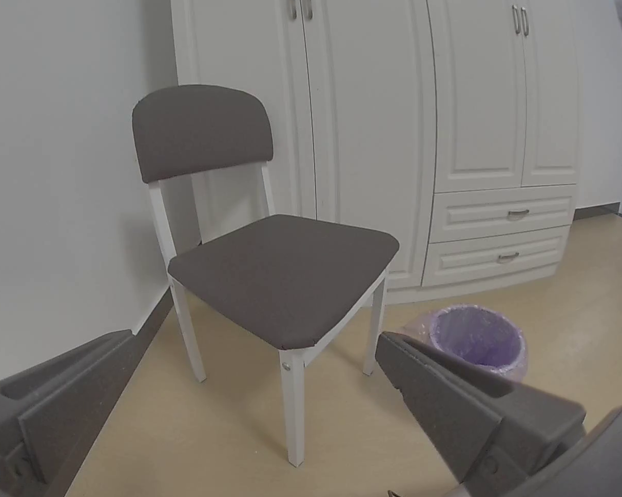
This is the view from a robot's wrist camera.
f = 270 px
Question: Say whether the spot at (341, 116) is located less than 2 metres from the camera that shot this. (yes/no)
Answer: Yes.

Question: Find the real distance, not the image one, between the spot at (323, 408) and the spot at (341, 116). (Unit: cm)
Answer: 81.3 centimetres.

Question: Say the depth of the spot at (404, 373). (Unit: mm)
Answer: 86 millimetres.

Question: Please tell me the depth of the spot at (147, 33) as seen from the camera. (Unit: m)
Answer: 0.705 metres.

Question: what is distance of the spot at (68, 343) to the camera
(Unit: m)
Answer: 0.457 metres.

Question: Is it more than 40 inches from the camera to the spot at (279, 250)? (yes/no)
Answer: No.

